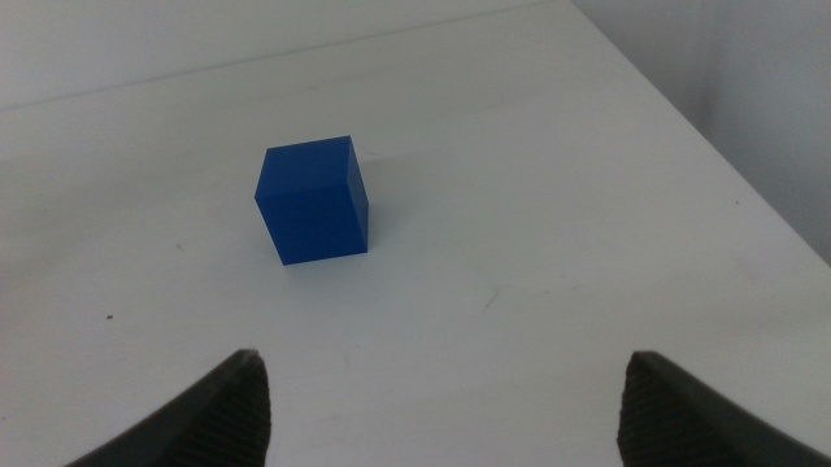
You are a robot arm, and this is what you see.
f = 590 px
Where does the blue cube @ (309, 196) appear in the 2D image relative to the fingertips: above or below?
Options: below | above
above
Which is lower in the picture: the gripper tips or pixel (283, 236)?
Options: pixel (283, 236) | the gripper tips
the gripper tips
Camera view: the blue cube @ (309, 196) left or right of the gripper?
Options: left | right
left
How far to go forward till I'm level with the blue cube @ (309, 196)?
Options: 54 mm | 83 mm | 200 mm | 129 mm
200 mm
